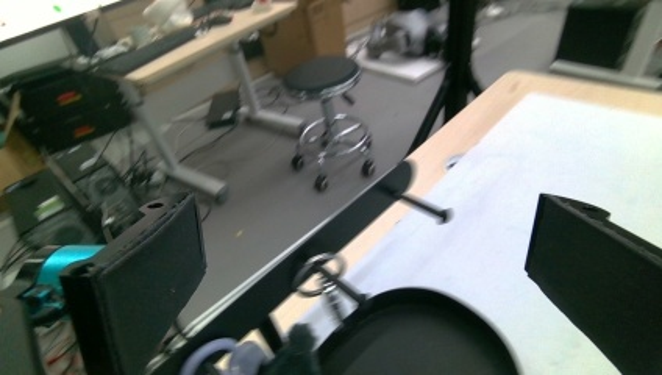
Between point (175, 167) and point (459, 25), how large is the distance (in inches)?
56.15

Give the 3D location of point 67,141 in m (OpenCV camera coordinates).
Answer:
(-1.689, -0.295, 2.154)

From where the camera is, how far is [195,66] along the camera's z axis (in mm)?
1644

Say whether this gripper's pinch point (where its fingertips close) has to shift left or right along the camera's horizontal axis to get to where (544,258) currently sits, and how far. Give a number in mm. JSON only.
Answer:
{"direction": "right", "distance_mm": 46}

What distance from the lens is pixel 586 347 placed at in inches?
11.45

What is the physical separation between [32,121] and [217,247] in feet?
5.23

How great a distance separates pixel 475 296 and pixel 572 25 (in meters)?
2.08

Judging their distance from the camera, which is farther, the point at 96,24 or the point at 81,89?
the point at 81,89

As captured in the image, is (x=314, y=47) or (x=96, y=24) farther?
(x=314, y=47)

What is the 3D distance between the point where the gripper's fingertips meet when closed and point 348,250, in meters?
0.31

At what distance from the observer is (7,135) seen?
176.2cm

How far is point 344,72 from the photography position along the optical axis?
50.63 inches

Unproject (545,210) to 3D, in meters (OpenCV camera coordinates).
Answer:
(0.055, 0.006, 0.087)

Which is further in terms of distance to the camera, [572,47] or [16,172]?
[572,47]

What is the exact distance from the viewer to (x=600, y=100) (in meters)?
0.58

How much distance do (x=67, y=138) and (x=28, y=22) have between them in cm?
131.6

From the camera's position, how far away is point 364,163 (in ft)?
5.06

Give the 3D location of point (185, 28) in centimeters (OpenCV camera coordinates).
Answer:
(-59.4, -64.3, 136.7)

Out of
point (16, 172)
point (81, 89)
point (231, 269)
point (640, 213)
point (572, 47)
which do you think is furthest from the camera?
point (81, 89)

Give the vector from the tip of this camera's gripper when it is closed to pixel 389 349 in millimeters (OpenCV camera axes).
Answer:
(45, 143, 201)

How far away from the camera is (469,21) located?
4.220 ft

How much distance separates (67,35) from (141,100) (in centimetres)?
32.1

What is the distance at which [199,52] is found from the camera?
116.6 centimetres

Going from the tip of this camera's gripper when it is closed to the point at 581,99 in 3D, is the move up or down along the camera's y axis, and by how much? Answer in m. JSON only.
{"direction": "up", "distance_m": 0.165}

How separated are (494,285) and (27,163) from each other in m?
2.34

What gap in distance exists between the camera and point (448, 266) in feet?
1.23

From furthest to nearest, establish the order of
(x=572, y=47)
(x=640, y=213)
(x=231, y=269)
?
(x=572, y=47) → (x=231, y=269) → (x=640, y=213)
